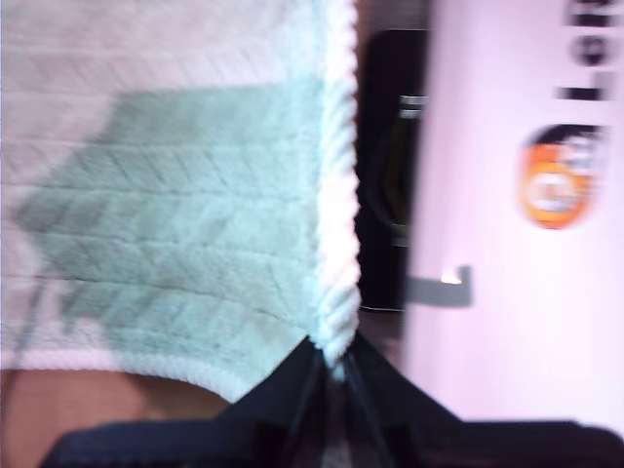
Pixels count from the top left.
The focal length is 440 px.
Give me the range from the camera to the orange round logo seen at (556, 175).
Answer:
20.0 centimetres
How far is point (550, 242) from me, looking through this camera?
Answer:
20.2 centimetres
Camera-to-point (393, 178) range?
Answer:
20.9 centimetres
